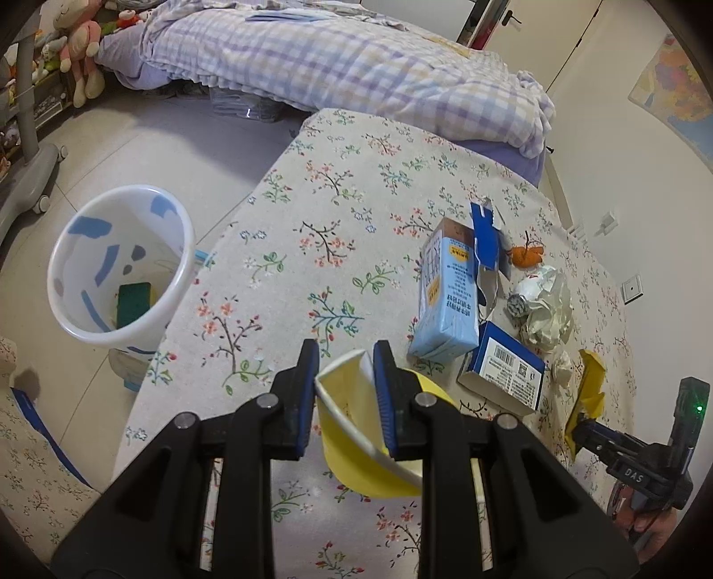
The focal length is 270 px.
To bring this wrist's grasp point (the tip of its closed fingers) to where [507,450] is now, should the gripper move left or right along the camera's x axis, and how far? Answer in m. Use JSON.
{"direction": "right", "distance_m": 0.044}

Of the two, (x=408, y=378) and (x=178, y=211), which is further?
(x=178, y=211)

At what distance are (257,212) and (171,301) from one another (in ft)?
0.38

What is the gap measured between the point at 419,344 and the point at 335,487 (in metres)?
0.12

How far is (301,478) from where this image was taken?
148 mm

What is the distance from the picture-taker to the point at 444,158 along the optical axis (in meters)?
0.36

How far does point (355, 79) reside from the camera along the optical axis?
0.42 m

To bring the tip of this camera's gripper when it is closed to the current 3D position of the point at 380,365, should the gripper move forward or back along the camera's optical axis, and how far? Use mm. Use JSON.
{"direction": "back", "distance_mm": 28}

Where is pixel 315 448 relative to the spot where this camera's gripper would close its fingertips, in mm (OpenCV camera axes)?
(-20, 79, 31)

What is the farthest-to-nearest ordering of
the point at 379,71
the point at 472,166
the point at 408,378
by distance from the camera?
the point at 379,71 → the point at 472,166 → the point at 408,378

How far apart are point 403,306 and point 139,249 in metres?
0.36

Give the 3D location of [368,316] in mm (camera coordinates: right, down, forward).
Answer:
(18, 29, 221)

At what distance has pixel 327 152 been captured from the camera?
1.063ft

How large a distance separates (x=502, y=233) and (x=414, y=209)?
11.3cm

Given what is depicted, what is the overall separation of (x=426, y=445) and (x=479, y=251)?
0.538ft

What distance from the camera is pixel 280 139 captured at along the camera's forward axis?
2.635ft

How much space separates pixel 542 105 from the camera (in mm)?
346

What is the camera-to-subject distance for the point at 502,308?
26.3 centimetres

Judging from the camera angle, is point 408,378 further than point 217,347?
No

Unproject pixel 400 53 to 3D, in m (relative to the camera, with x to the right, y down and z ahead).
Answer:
(0.106, -0.440, 0.389)

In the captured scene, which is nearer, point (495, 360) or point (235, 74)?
point (495, 360)

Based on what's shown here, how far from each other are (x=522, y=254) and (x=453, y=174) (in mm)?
151

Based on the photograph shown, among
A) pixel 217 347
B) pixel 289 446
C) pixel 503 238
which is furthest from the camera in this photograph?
pixel 503 238

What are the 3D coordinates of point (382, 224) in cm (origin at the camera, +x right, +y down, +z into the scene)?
(3.7, -5.7, 27.4)

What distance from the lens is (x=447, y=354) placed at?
18.9cm

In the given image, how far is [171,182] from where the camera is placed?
0.61 metres

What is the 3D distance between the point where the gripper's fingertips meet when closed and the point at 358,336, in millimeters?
81
